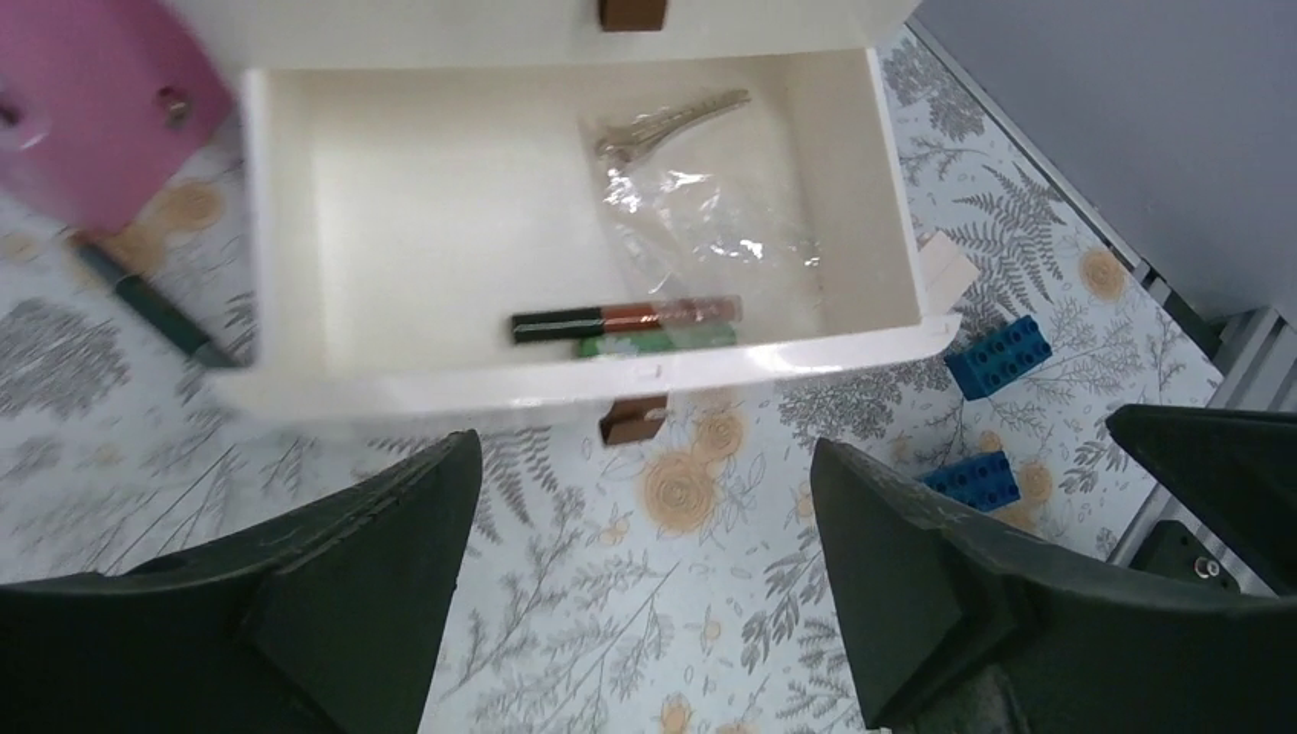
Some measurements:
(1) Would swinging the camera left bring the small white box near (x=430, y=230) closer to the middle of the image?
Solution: yes
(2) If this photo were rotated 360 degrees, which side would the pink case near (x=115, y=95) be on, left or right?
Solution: left
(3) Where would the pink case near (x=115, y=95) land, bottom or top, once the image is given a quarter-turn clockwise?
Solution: top
